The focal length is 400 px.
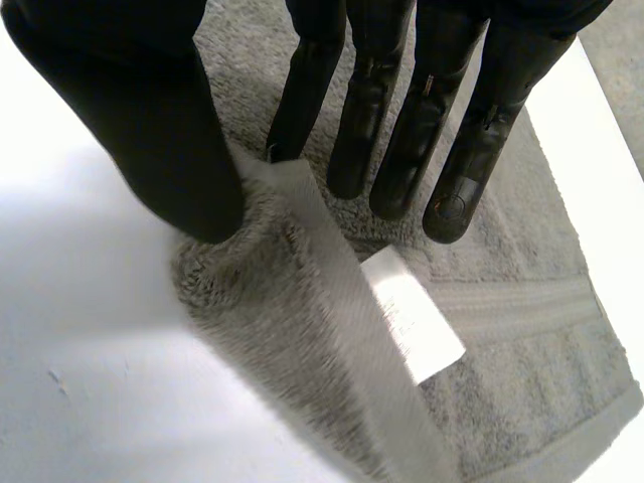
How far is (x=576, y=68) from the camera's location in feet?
2.002

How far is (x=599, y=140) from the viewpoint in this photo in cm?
54.1

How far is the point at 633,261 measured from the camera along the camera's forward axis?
0.443 m

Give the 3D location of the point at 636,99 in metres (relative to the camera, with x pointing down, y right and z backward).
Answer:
(-0.224, 0.512, -0.633)

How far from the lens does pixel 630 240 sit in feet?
1.516

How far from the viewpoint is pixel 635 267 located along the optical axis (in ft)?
1.446

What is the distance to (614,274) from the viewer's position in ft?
1.281

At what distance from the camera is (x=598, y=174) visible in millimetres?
477

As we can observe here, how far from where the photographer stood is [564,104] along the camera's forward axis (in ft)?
1.649

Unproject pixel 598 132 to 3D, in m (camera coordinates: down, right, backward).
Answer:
(-0.149, 0.394, -0.553)

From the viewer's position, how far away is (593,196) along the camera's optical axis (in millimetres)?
436

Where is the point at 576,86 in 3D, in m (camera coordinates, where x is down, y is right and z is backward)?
(-0.223, 0.377, -0.574)
